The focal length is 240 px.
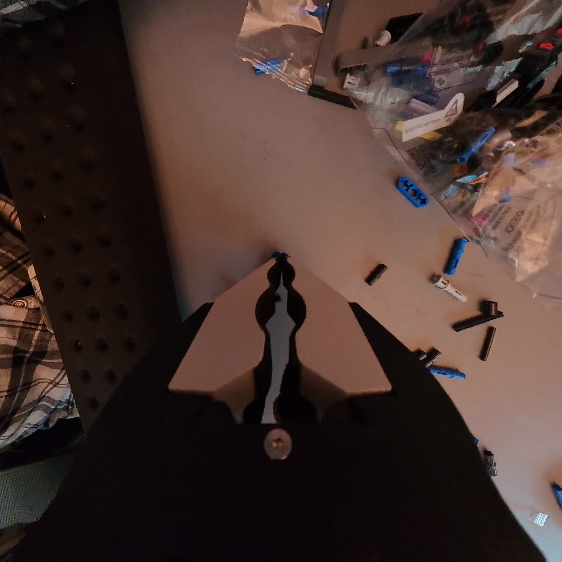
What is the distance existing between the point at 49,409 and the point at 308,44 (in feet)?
1.373

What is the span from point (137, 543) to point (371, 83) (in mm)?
208

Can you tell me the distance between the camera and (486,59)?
3.46 inches

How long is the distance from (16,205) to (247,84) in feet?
0.539

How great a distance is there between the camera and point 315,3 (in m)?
0.141

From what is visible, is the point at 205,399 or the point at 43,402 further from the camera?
the point at 43,402

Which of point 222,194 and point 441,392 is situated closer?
point 441,392

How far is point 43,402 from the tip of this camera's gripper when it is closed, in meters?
0.314

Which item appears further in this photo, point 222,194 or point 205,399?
point 222,194

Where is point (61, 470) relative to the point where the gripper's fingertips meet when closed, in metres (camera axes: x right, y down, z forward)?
(-0.258, 0.237, 0.124)

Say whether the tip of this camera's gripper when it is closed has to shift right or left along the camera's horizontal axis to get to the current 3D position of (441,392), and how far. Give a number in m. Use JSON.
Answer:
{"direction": "right", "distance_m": 0.043}

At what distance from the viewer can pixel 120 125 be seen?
0.135 metres

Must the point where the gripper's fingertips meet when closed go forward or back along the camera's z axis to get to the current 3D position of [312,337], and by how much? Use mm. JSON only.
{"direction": "back", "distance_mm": 73}

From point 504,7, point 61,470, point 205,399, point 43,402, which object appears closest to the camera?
point 205,399

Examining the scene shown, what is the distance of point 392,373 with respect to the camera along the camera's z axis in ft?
0.225

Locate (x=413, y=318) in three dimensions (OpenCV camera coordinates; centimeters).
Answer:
(9.0, 2.6, 16.1)

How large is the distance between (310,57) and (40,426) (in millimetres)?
461

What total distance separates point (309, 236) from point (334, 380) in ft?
0.354

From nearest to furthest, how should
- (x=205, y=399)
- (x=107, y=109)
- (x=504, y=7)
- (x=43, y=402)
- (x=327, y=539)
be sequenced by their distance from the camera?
(x=327, y=539) < (x=205, y=399) < (x=504, y=7) < (x=107, y=109) < (x=43, y=402)

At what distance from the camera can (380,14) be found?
14.1cm

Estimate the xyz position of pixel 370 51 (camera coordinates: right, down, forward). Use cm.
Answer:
(5.3, -13.6, 14.0)

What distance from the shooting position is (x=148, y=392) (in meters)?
0.063

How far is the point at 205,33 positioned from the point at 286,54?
5.2 cm

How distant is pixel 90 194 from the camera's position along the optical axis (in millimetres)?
138

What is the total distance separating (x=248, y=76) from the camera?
0.147m

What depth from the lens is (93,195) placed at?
137mm

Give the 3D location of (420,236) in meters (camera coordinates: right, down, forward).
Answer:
(0.092, -0.029, 0.155)
